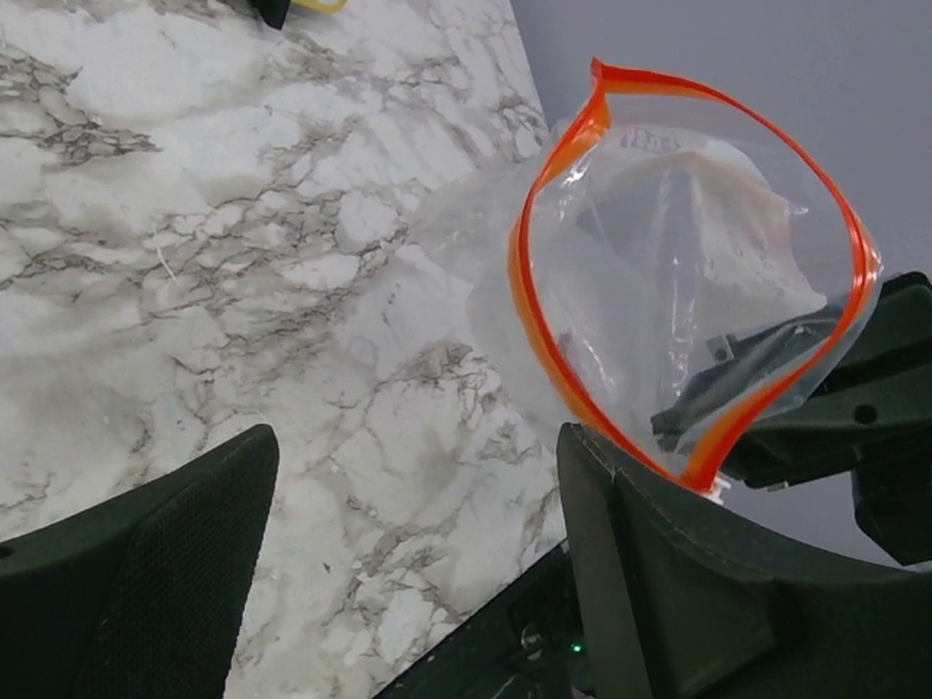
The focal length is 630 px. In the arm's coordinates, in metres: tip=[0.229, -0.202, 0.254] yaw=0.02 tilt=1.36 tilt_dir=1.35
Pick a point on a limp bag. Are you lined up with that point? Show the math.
Limp bag: at (670, 305)
Spot straight below the gripper: (47, 523)
Gap right in the picture ≈ 0.087 m
Gap up in the picture ≈ 0.056 m
Picture right, in the arm's axes = (cos(yaw), sin(yaw)) = (cos(0.02), sin(0.02)) = (1.000, 0.020)
Picture up, in the arm's axes = (-sin(yaw), cos(yaw)) = (-0.020, 1.000)
Move = gap right · picture right + gap up · picture up = 0.087 · (1.000, 0.020) + 0.056 · (-0.020, 1.000) = (0.086, 0.058) m
Goal = tip + move = (0.229, -0.202) + (0.086, 0.058) = (0.315, -0.144) m
Length of the move = √(0.086² + 0.058²) = 0.104 m
Lined up (within 0.02 m)? 0.104 ≥ 0.02, so no
